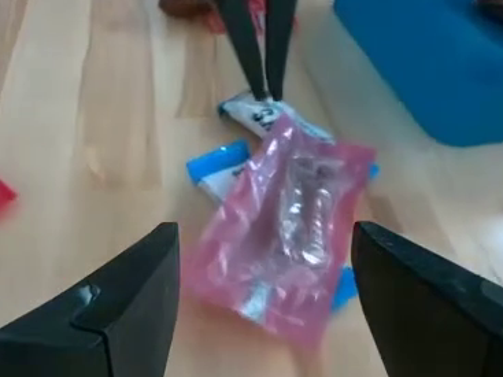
how much do we translate the arm in the plane at right angles to the fingers to target the pink packet at (263, 263)
1) 0.0 centimetres left; 3.9 centimetres up 2) 0.0 centimetres left; 3.9 centimetres down
2
What depth would a depth sensor at the camera report for the pink packet at (263, 263)?
1) 12.0 centimetres 2) 25.2 centimetres 3) 17.4 centimetres
3
